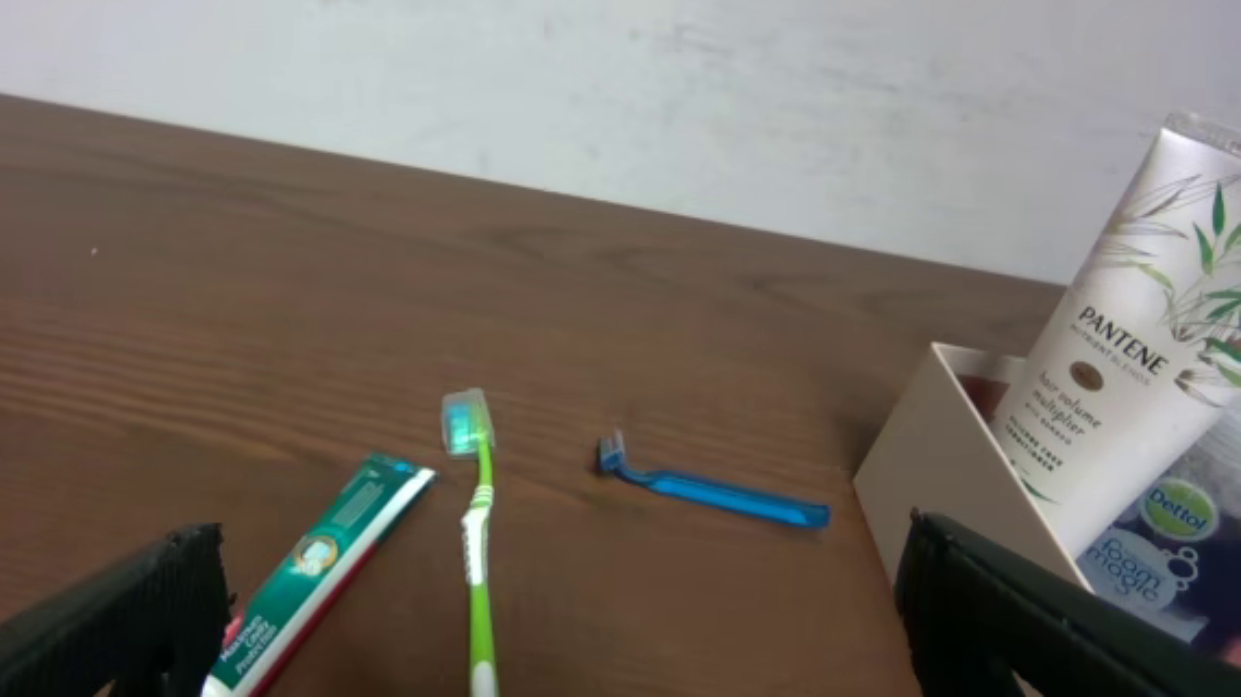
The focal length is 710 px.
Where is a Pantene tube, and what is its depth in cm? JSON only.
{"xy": [1126, 384], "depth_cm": 22.7}
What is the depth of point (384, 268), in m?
0.46
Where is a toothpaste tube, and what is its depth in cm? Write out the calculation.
Location: (295, 597)
Edge pixels: (286, 558), (333, 596)
Span in the image = sqrt((333 - 286)**2 + (596 - 558)**2) = 60 px
True span ~ 2.2 cm
Distance from the camera = focal length * true span / span in the image = 710 * 2.2 / 60 = 26.0 cm
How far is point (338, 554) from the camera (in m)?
0.26
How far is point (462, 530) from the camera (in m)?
0.30
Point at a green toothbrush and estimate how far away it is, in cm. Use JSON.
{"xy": [469, 436], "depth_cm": 33.2}
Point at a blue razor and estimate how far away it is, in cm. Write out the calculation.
Location: (715, 493)
Edge pixels: (599, 447), (820, 528)
Span in the image = sqrt((820 - 599)**2 + (528 - 447)**2) = 235 px
True span ~ 10.9 cm
Distance from the camera = focal length * true span / span in the image = 710 * 10.9 / 235 = 32.9 cm
